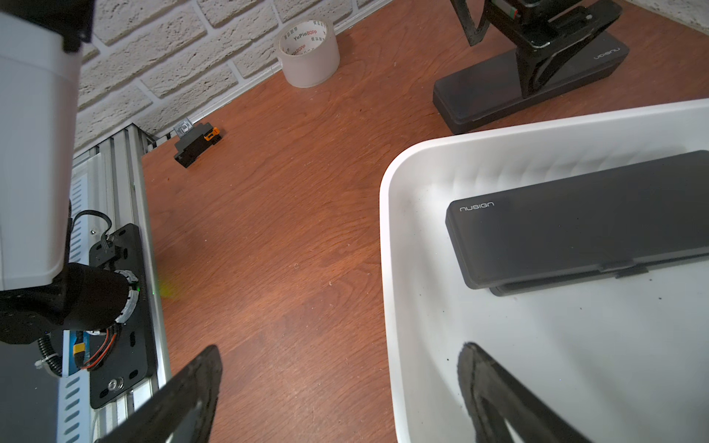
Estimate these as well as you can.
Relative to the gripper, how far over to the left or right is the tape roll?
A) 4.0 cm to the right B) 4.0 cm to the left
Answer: B
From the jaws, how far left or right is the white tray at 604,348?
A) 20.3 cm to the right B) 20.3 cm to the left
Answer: A
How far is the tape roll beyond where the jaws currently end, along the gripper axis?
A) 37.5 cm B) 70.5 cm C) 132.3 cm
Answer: A
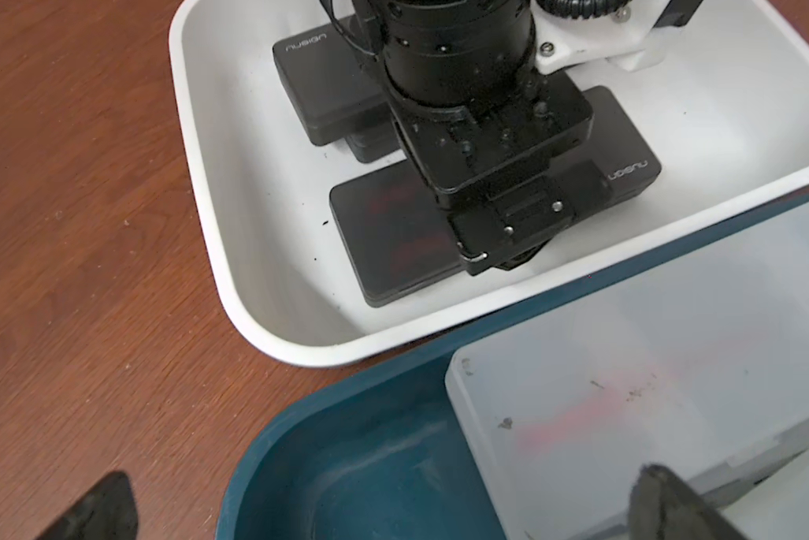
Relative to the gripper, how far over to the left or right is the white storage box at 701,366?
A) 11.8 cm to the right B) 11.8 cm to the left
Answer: A
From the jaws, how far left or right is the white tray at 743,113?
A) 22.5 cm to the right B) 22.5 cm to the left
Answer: A
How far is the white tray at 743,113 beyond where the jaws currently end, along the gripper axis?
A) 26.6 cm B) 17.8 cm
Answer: A
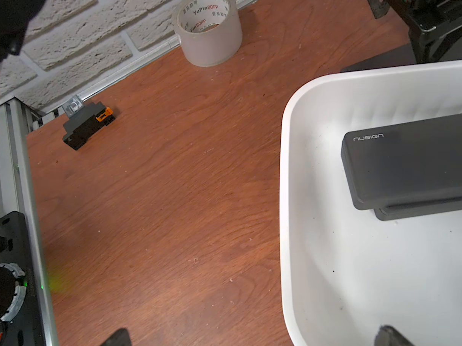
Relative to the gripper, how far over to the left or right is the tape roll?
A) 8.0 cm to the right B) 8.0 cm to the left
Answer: B
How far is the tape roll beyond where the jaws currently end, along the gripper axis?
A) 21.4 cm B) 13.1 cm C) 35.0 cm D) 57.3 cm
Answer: C
